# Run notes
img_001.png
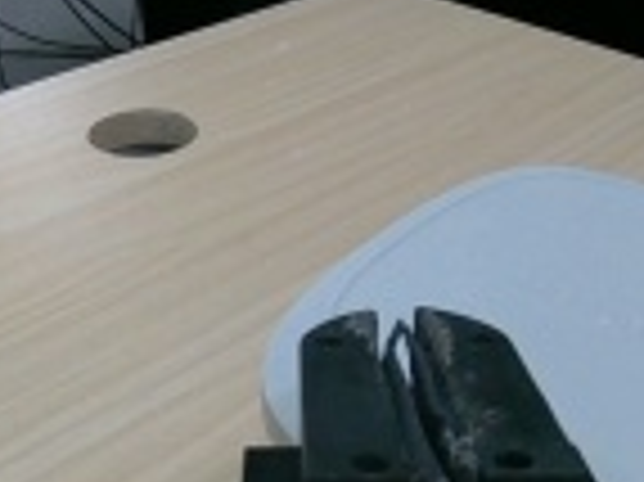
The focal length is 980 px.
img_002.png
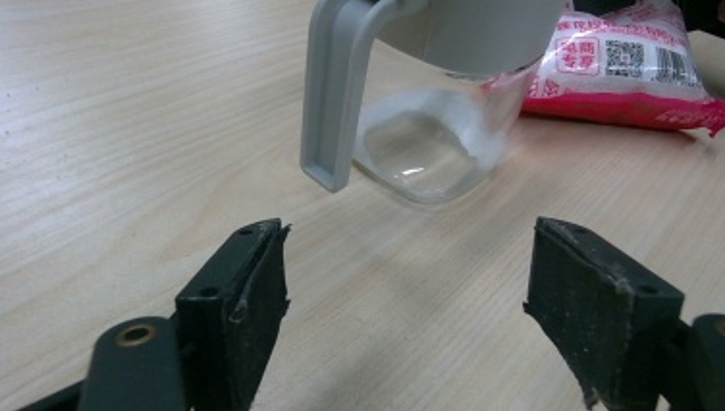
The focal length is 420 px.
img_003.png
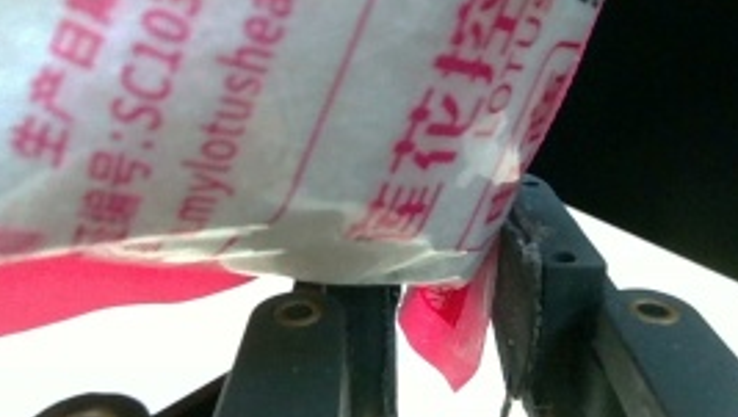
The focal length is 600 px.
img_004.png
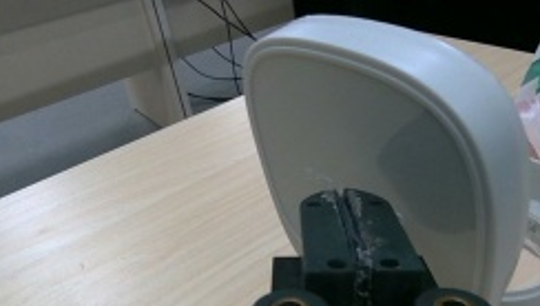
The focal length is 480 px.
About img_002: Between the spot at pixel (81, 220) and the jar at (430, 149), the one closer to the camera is the spot at pixel (81, 220).
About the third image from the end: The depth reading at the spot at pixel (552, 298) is 9 centimeters.
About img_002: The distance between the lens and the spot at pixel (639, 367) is 7 centimeters.
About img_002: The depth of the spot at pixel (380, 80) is 27 centimeters.
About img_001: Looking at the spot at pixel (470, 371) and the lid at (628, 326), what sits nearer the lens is the spot at pixel (470, 371).
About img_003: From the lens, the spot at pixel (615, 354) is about 7 centimeters away.
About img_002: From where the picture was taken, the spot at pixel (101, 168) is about 19 centimeters away.
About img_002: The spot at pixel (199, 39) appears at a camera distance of 29 centimeters.
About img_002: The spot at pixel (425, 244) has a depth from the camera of 18 centimeters.
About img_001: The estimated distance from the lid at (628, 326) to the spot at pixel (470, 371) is 5 centimeters.
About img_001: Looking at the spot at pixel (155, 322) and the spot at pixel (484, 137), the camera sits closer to the spot at pixel (155, 322).
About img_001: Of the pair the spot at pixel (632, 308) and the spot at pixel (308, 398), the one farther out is the spot at pixel (632, 308).
